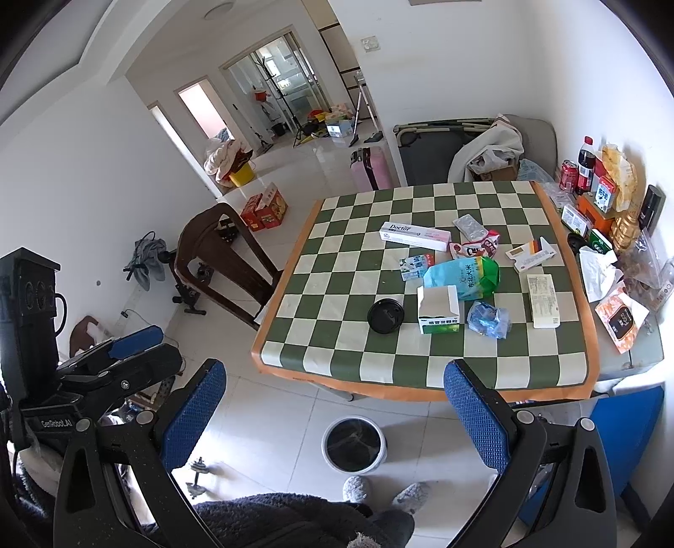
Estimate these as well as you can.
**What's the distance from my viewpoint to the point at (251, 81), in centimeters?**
372.5 cm

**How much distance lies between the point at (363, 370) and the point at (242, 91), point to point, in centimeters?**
549.0 cm

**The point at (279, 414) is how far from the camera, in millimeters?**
1339 mm

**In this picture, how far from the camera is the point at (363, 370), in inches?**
22.3 in

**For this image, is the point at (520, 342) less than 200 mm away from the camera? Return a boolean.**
False

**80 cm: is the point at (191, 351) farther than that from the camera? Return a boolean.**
True

